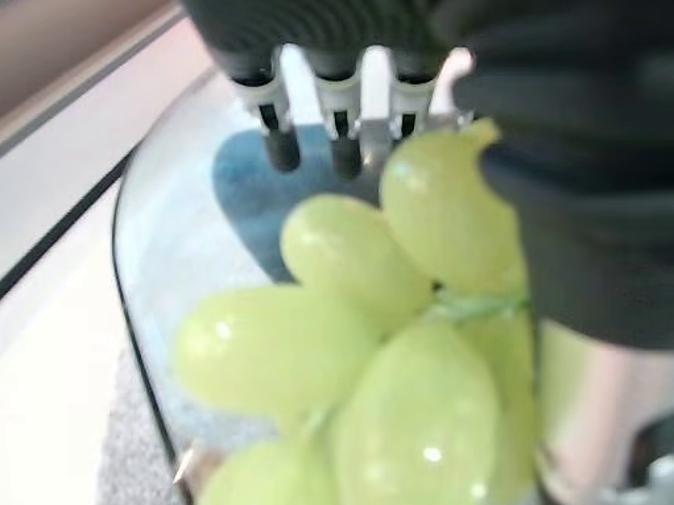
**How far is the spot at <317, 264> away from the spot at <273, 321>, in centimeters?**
about 3.1 cm

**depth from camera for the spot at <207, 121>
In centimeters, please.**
about 36.4 cm

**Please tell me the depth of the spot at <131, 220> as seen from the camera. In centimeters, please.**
about 33.2 cm

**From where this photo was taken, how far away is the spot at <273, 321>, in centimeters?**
about 11.2 cm

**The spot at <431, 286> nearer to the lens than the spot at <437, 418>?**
no

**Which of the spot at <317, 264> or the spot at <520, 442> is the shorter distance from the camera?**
the spot at <520, 442>

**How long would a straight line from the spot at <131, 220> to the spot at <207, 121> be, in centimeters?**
about 10.4 cm

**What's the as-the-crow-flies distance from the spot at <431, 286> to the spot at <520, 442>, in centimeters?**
about 4.9 cm

